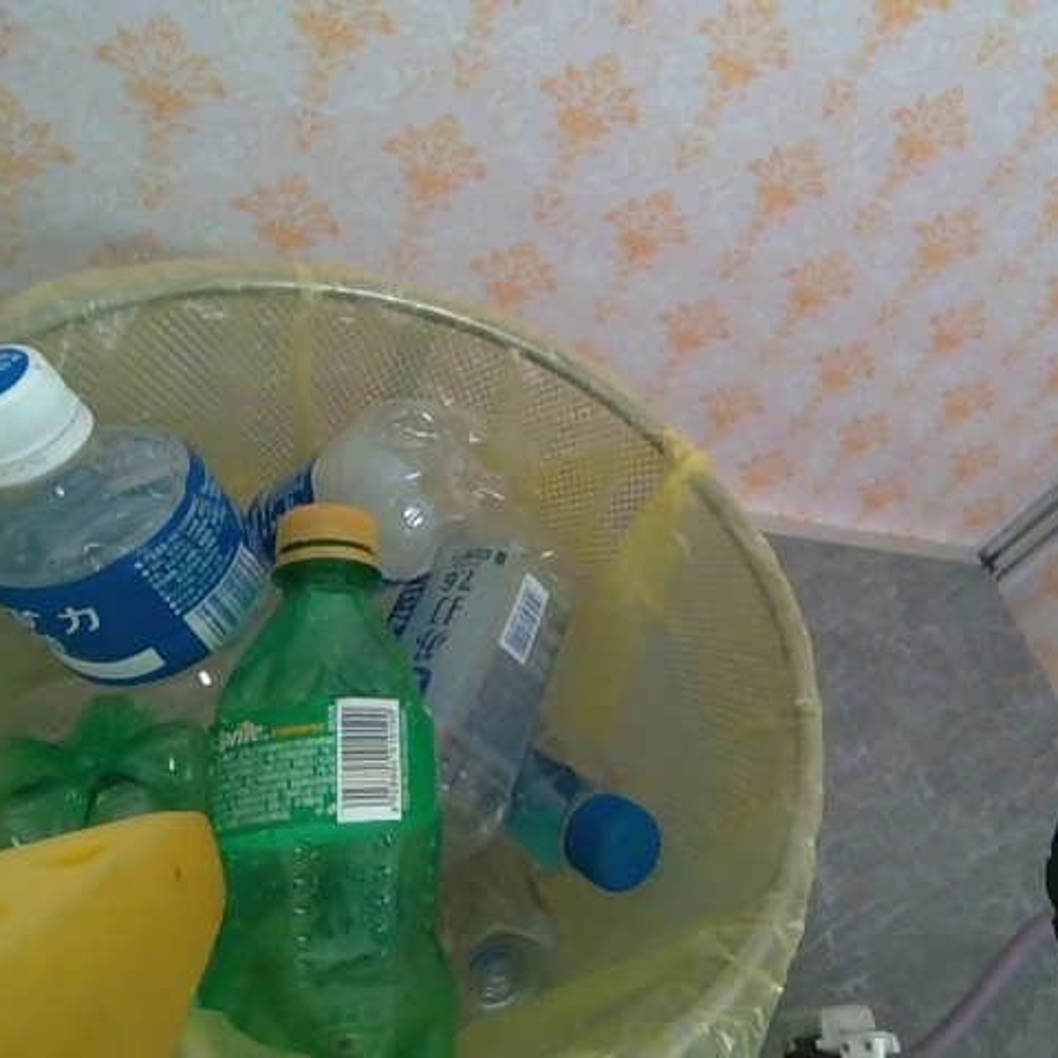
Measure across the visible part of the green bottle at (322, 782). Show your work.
Actual size ≈ 5.6 cm
Edges: (212, 782), (437, 782)
Size in pixels = 437 - 212 = 225 px
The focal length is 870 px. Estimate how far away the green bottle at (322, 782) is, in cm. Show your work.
Distance = focal length × actual size / size in pixels = 870 × 5.6 / 225 = 21.7 cm
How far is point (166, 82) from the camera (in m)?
0.443
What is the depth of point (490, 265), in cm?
56.5
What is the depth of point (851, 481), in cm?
82.4
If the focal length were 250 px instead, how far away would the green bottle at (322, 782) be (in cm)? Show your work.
Distance = focal length × actual size / size in pixels = 250 × 5.6 / 225 = 6.2 cm
